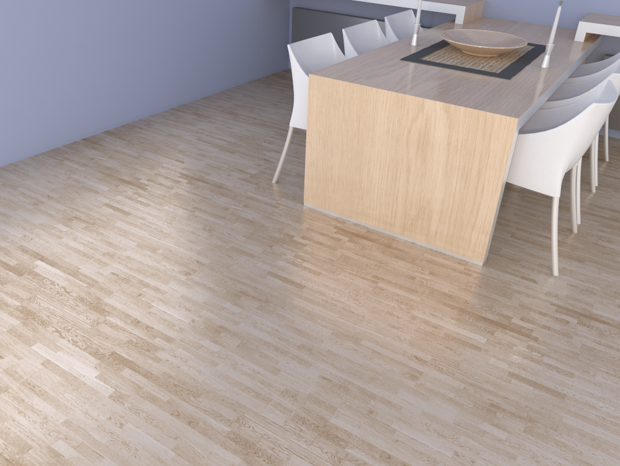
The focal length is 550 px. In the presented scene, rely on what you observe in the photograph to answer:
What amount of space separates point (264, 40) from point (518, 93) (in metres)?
3.08

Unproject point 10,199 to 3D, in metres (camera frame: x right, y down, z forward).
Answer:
(-1.60, -0.18, 2.95)

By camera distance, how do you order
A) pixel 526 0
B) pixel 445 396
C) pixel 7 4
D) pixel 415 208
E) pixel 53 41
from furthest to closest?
pixel 526 0 > pixel 53 41 > pixel 7 4 > pixel 415 208 > pixel 445 396

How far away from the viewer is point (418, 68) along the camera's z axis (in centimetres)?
284

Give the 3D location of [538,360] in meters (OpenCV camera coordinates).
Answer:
(0.85, 0.48, 2.05)

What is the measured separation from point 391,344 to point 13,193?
2225 mm

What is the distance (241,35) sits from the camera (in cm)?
476

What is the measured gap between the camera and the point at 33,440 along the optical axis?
1665mm

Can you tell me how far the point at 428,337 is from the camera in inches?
84.2

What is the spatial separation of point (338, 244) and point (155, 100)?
7.29ft

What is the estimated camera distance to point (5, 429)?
1.69 meters

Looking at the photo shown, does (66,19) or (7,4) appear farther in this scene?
(66,19)

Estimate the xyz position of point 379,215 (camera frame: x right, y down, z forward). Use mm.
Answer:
(353, -88, 2779)

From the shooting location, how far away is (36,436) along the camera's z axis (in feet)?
5.50

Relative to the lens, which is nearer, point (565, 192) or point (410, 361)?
point (410, 361)

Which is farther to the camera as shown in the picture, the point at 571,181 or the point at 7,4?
the point at 7,4

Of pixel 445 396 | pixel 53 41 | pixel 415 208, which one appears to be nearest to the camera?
pixel 445 396

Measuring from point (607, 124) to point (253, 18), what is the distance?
2956mm

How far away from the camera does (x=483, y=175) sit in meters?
2.40

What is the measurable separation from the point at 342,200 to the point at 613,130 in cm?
255

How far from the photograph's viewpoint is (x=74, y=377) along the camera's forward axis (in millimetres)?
1885

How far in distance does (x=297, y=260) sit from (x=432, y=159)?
0.77 metres

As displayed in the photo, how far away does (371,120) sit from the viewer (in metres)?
2.58
